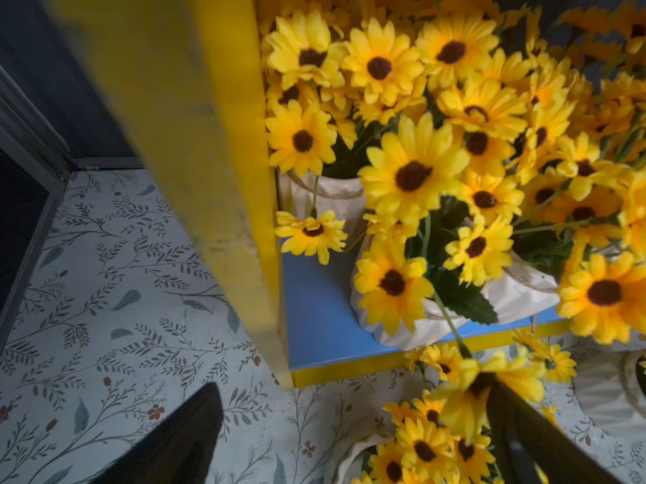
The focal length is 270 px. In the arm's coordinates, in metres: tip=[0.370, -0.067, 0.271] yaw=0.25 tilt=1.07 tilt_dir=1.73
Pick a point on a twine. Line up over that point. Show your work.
Twine: at (623, 378)
Where the gripper would land: (317, 425)
Error right in the image ≈ 0.352 m
Error up in the image ≈ 0.039 m
Image right, in the arm's axes = (cos(yaw), sin(yaw)) = (cos(0.25), sin(0.25)) = (0.969, 0.247)
Image up, in the arm's axes = (-sin(yaw), cos(yaw)) = (-0.247, 0.969)
Move = error right * image right + error up * image up = 0.352 * (0.969, 0.247) + 0.039 * (-0.247, 0.969) = (0.331, 0.125) m
Goal = tip + move = (0.370, -0.067) + (0.331, 0.125) = (0.701, 0.058) m
Distance to move = sqrt(0.331^2 + 0.125^2) = 0.354 m
Lined up before moving (within 0.02 m)? 0.354 >= 0.02, so no
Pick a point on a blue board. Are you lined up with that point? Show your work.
Blue board: at (327, 338)
Where the gripper would land: (317, 425)
Error right in the image ≈ -0.003 m
Error up in the image ≈ 0.049 m
Image right, in the arm's axes = (cos(yaw), sin(yaw)) = (cos(0.25), sin(0.25)) = (0.969, 0.247)
Image up, in the arm's axes = (-sin(yaw), cos(yaw)) = (-0.247, 0.969)
Move = error right * image right + error up * image up = -0.003 * (0.969, 0.247) + 0.049 * (-0.247, 0.969) = (-0.015, 0.047) m
Goal = tip + move = (0.370, -0.067) + (-0.015, 0.047) = (0.355, -0.020) m
Distance to move = sqrt((-0.015)^2 + 0.047^2) = 0.049 m
Lined up (within 0.02 m)? 0.049 >= 0.02, so no
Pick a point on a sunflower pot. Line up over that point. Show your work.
Sunflower pot: at (618, 407)
Where the gripper would land: (317, 425)
Error right in the image ≈ 0.349 m
Error up in the image ≈ 0.014 m
Image right, in the arm's axes = (cos(yaw), sin(yaw)) = (cos(0.25), sin(0.25)) = (0.969, 0.247)
Image up, in the arm's axes = (-sin(yaw), cos(yaw)) = (-0.247, 0.969)
Move = error right * image right + error up * image up = 0.349 * (0.969, 0.247) + 0.014 * (-0.247, 0.969) = (0.335, 0.100) m
Goal = tip + move = (0.370, -0.067) + (0.335, 0.100) = (0.705, 0.033) m
Distance to move = sqrt(0.335^2 + 0.100^2) = 0.350 m
Lined up before moving (within 0.02 m)? 0.350 >= 0.02, so no
